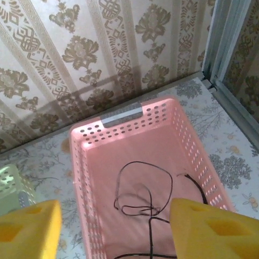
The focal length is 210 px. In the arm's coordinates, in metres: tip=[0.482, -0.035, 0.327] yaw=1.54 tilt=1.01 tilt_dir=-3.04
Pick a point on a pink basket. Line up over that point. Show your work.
Pink basket: pixel (85, 178)
Where the gripper would land: (153, 245)
Offset right in the picture ≈ -0.110 m
Offset up in the picture ≈ 0.113 m
Picture right, in the arm's axes = (cos(yaw), sin(yaw)) = (cos(1.54), sin(1.54)) = (0.031, 1.000)
Picture up, in the arm's axes = (-sin(yaw), cos(yaw)) = (-1.000, 0.031)
Move = offset right · picture right + offset up · picture up = -0.110 · (0.031, 1.000) + 0.113 · (-1.000, 0.031) = (-0.116, -0.106) m
Goal = tip + move = (0.482, -0.035) + (-0.116, -0.106) = (0.366, -0.141) m
Distance to move = √((-0.116)² + (-0.106)²) = 0.157 m
Lined up already (within 0.02 m)? 0.157 ≥ 0.02, so no
